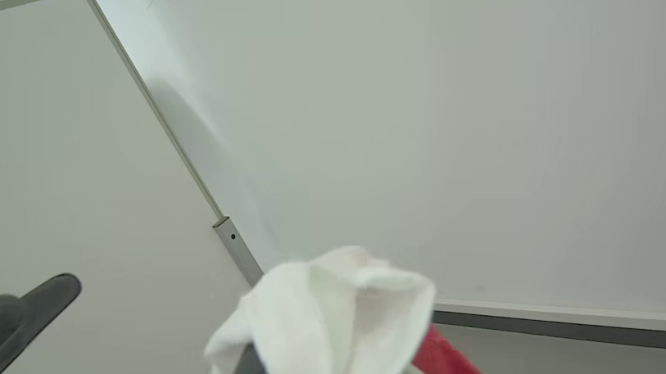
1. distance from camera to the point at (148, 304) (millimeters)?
721
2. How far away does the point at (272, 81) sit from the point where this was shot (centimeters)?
83.8
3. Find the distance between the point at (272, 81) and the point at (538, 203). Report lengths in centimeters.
53.6
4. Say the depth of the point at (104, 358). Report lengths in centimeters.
64.3
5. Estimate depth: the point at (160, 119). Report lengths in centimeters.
81.1
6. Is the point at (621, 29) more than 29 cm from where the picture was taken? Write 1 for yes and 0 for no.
1
